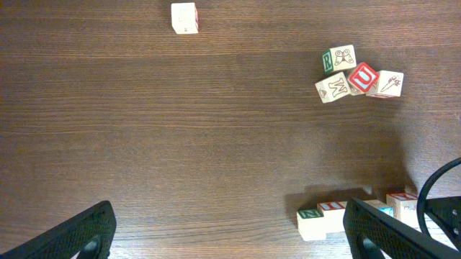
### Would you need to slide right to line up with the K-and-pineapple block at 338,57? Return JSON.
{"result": true}

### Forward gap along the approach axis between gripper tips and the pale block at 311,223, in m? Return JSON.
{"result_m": 0.154}

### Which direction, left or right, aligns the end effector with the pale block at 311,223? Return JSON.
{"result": "right"}

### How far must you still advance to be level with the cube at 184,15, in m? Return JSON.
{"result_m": 0.265}

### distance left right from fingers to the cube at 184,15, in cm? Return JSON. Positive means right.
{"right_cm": -6.0}

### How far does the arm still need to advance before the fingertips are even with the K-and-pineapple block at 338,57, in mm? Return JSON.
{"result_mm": 242}

